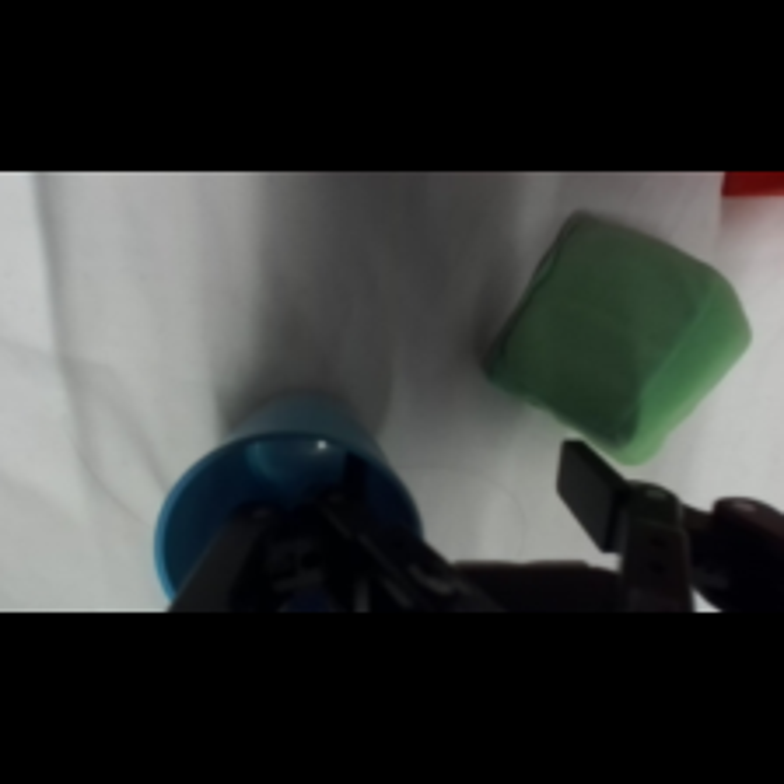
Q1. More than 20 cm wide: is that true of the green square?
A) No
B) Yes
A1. A

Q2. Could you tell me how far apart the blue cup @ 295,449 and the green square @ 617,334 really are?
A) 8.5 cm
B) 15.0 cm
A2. B

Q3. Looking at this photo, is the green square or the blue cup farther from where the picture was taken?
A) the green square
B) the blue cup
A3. B

